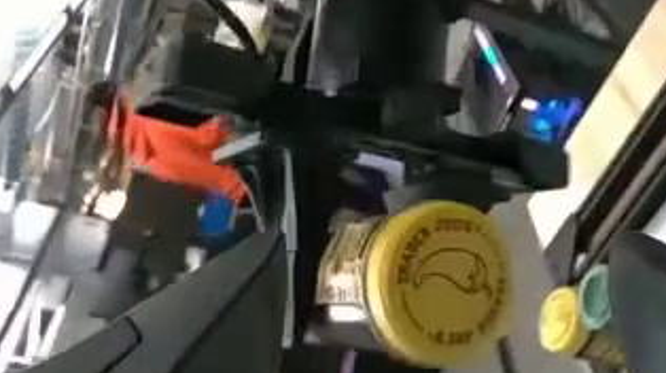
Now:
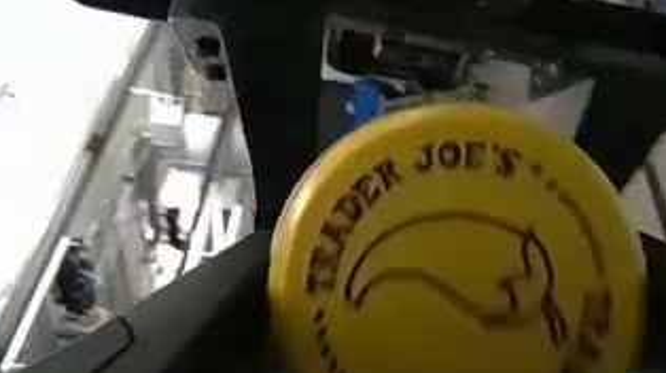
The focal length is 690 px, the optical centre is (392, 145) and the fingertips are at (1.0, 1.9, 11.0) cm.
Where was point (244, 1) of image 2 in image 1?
[286, 131]
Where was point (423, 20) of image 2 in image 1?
[384, 137]
